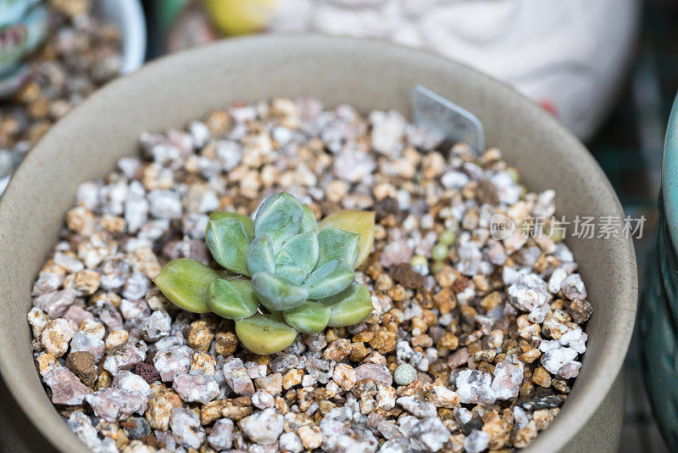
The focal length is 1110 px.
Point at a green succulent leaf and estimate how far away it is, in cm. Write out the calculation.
Pixel: (187, 283)
Edge pixels: (158, 273), (208, 293)
Apparent size = √((208 - 158)² + (293 - 273)²) = 54 px
Actual size ≈ 1.0 cm
Depth = focal length · actual size / apparent size = 1110 · 1.0 / 54 = 20.6 cm
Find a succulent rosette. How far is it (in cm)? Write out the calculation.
Pixel: (277, 271)
Edge pixels: (160, 288), (367, 256)
Apparent size = √((367 - 160)² + (288 - 256)²) = 209 px
Actual size ≈ 4.1 cm
Depth = focal length · actual size / apparent size = 1110 · 4.1 / 209 = 21.8 cm
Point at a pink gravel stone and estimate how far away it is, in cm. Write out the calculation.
Pixel: (116, 404)
Edge pixels: (87, 402), (147, 405)
Apparent size = √((147 - 87)² + (405 - 402)²) = 60 px
Actual size ≈ 1.1 cm
Depth = focal length · actual size / apparent size = 1110 · 1.1 / 60 = 20.4 cm
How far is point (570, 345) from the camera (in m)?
0.22
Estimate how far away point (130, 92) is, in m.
0.25
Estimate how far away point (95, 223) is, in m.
0.24
